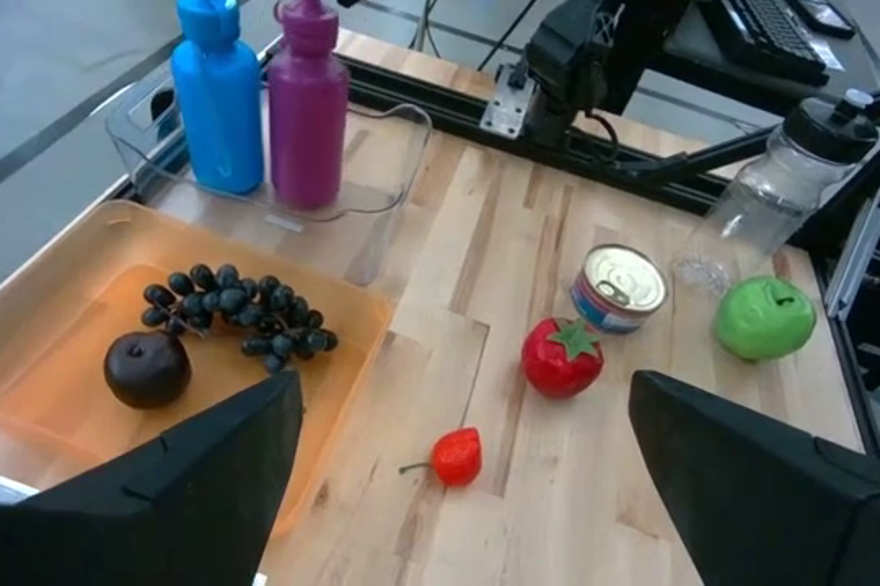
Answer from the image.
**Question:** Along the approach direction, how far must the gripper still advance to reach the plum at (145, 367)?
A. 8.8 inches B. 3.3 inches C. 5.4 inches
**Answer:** A.

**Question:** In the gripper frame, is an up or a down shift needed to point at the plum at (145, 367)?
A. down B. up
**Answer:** A.

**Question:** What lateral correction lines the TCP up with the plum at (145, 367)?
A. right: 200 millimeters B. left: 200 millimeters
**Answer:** B.

